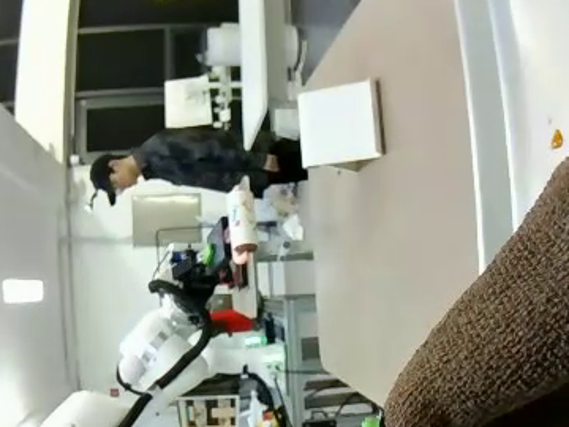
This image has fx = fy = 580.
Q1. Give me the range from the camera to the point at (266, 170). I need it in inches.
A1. 101.6

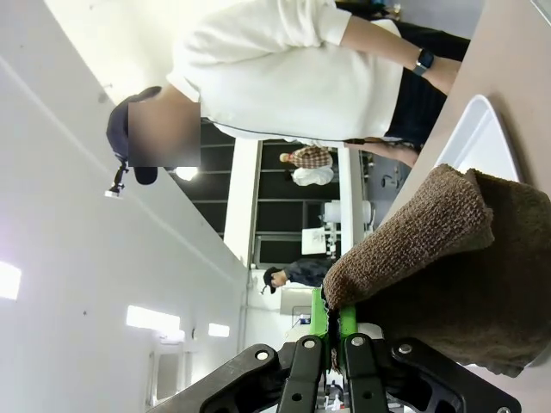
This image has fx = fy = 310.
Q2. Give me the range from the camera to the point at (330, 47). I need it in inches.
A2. 25.3

